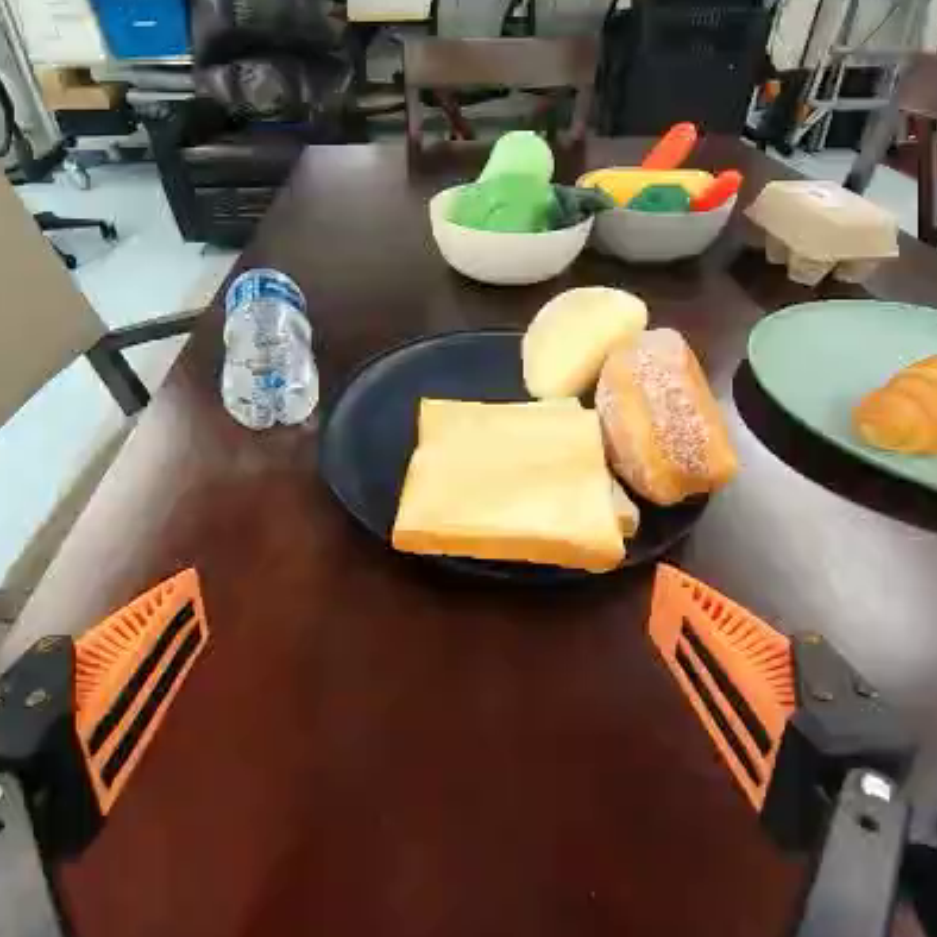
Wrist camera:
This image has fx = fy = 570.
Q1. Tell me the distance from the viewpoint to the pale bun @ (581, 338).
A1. roughly 38.6cm

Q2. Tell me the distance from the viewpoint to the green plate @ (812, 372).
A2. roughly 43.4cm

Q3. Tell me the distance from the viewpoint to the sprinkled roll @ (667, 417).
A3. roughly 30.6cm

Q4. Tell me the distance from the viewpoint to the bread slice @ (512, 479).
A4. roughly 30.1cm

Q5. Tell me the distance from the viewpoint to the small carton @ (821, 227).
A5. roughly 53.7cm

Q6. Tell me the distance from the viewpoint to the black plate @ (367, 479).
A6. roughly 34.5cm

